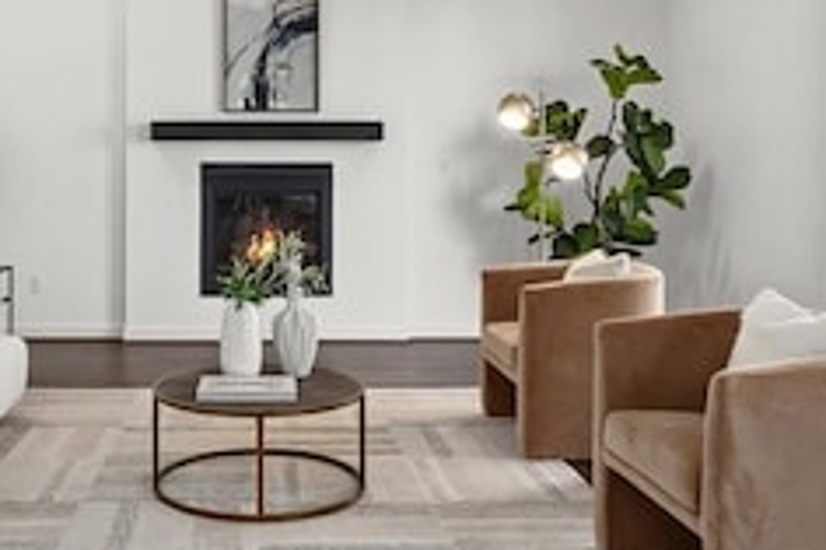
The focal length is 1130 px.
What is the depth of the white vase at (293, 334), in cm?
390.4
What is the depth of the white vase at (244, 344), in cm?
385.0
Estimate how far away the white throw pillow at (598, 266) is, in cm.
442.6
